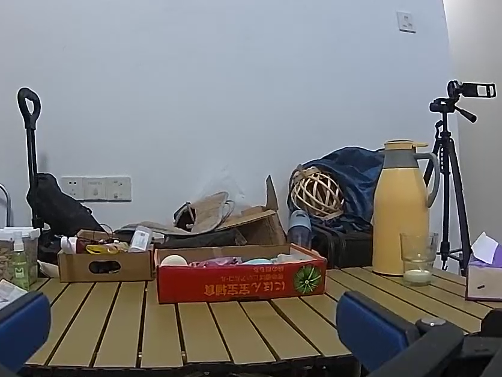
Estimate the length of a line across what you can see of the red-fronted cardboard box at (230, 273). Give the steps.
True span: about 32.0 cm
Edge pixels: (156, 276), (326, 270)
Span in the image = sqrt((326 - 156)^2 + (276 - 270)^2) = 170 px
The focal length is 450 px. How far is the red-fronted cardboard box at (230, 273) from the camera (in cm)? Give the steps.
Distance from the camera = focal length * true span / span in the image = 450 * 32.0 / 170 = 84.7 cm
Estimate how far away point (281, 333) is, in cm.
63.0
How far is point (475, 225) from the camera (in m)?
2.642
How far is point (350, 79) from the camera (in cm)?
166.1
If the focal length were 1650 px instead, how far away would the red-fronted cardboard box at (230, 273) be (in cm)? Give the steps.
Distance from the camera = focal length * true span / span in the image = 1650 * 32.0 / 170 = 310.6 cm
